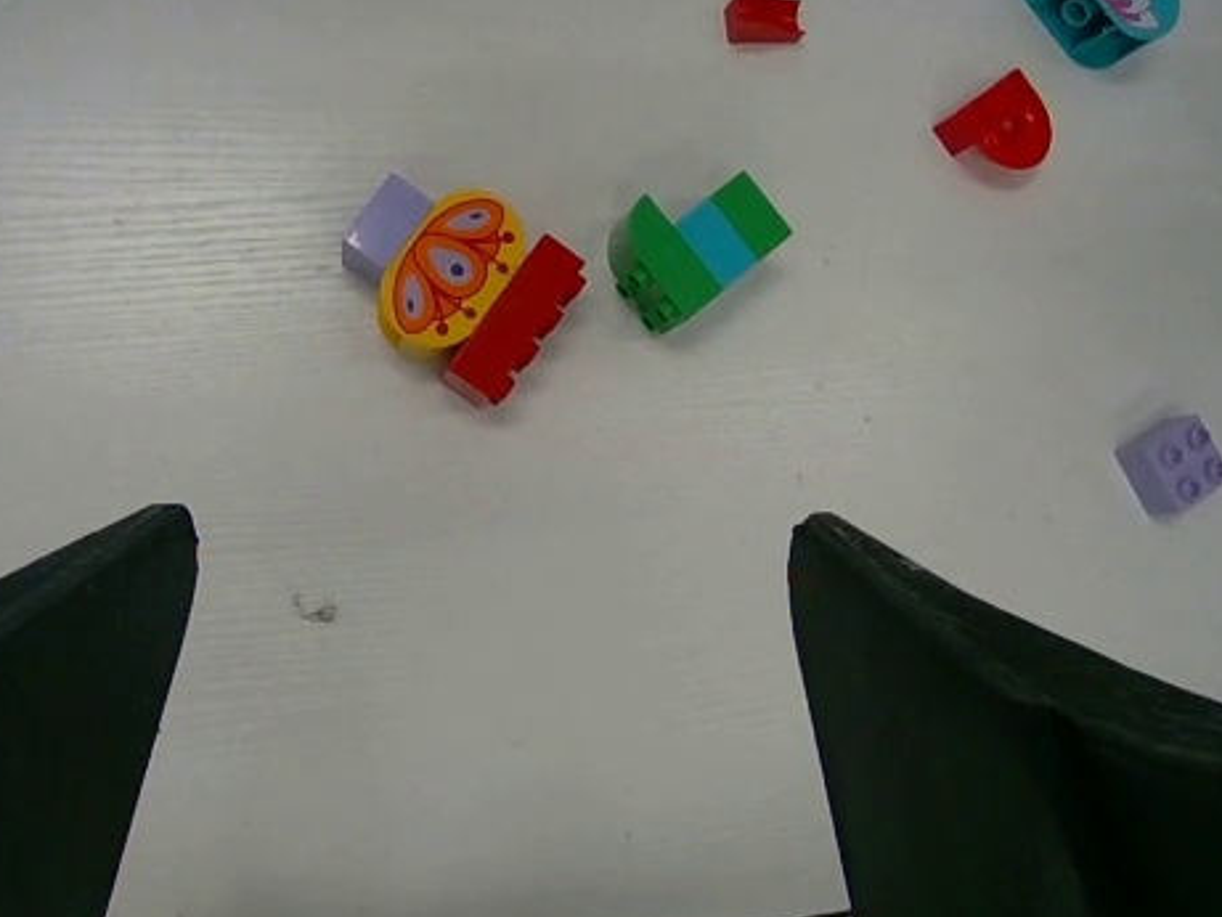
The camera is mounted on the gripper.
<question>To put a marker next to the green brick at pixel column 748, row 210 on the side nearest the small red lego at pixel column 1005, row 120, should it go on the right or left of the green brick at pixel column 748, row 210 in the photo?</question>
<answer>right</answer>
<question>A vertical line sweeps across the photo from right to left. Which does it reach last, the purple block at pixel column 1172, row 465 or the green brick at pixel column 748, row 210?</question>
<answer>the green brick</answer>
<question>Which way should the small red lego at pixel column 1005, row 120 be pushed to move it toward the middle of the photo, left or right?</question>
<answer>left</answer>
